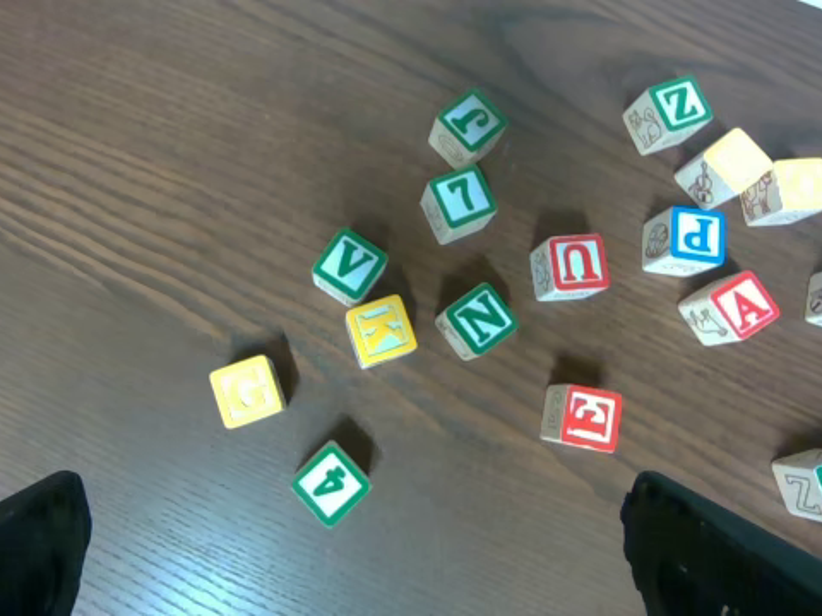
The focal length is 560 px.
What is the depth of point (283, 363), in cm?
31.4
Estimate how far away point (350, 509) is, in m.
0.301
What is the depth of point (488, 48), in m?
0.352
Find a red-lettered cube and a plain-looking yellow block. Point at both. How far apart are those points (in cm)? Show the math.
Red-lettered cube: pixel (581, 418), depth ~ 28.3 cm
Plain-looking yellow block: pixel (242, 382), depth ~ 28.2 cm
Difference across the image ~ 17.3 cm
Depth difference = 28.3 - 28.2 = 0.1 cm
Total distance = sqrt(difference across the image**2 + depth difference**2) = sqrt(17.3**2 + 0.1**2) = 17.3 cm
